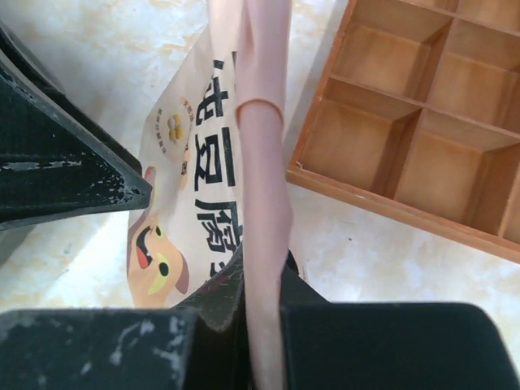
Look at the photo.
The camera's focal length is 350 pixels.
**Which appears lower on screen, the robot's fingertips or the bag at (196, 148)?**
The robot's fingertips

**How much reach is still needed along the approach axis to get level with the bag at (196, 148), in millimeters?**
50 millimeters

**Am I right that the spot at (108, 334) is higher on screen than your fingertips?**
No

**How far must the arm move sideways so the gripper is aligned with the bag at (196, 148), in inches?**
Left: 1.3 inches

